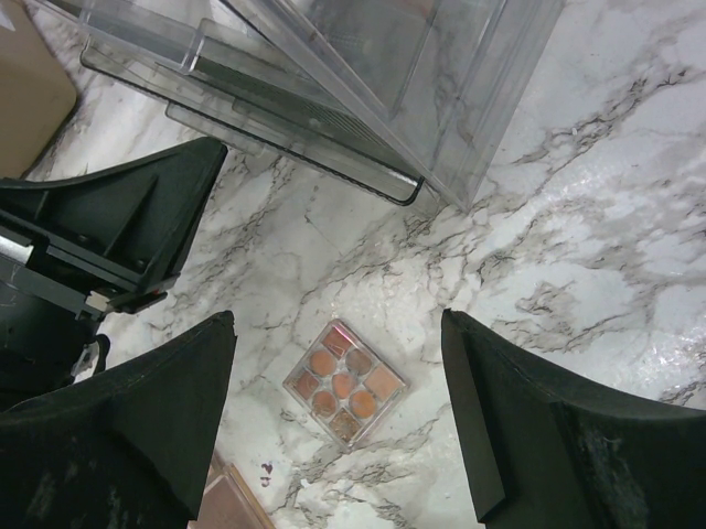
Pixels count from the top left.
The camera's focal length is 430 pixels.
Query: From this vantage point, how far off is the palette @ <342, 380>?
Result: around 309 mm
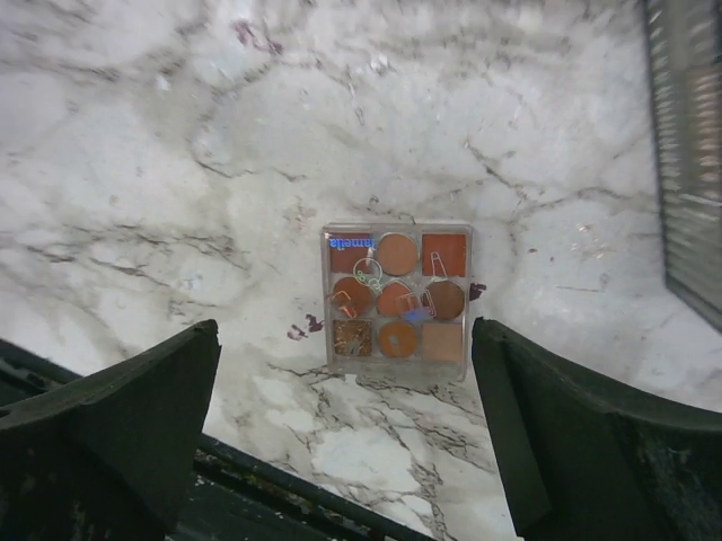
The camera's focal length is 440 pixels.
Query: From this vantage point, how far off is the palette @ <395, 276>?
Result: around 195 mm
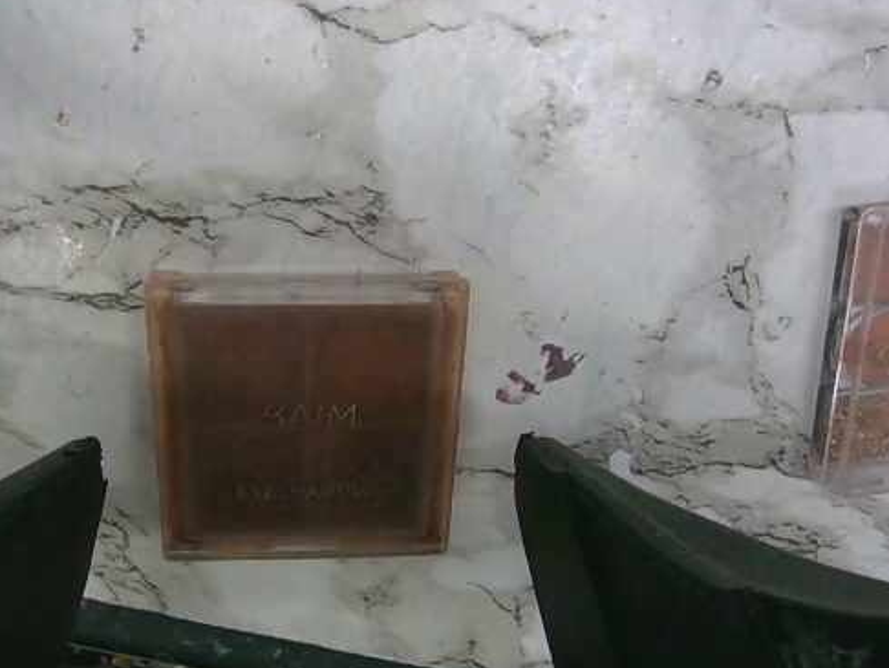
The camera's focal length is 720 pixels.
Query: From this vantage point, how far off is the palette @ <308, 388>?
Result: around 156 mm
